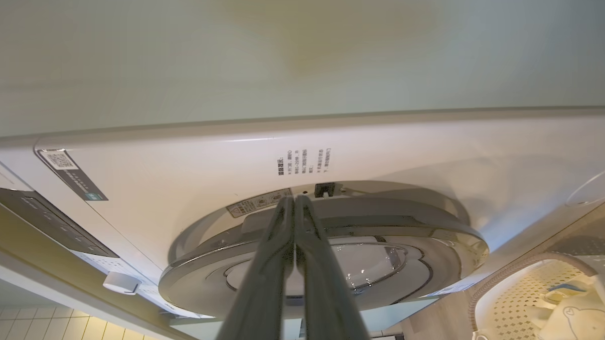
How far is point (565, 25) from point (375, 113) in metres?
0.118

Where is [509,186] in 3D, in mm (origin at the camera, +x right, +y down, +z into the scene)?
(232, 19, 274)

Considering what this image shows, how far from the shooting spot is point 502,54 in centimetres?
14.9

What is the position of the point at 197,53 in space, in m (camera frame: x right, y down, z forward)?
(-0.058, -0.064, 0.134)

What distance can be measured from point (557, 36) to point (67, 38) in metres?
0.277

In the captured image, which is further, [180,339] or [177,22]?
[180,339]

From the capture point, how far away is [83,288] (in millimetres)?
352

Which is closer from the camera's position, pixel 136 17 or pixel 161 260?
pixel 136 17

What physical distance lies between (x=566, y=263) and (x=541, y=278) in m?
0.098

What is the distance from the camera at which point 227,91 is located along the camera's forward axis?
15.3 centimetres

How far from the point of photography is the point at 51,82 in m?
0.138

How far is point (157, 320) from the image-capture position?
515 mm

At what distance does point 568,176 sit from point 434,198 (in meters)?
0.159

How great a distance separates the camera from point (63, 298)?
0.333 metres

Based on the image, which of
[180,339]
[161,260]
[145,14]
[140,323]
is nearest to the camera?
[145,14]

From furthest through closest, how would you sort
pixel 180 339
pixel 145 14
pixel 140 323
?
1. pixel 180 339
2. pixel 140 323
3. pixel 145 14

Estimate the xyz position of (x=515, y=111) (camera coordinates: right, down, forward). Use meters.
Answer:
(0.164, -0.045, 0.188)

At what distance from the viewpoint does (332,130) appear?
7.26 inches

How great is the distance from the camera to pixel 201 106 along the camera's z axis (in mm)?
161

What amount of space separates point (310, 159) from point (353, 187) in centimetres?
5.8

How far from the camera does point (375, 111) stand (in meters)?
0.176

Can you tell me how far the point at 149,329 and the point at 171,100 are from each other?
0.557 meters
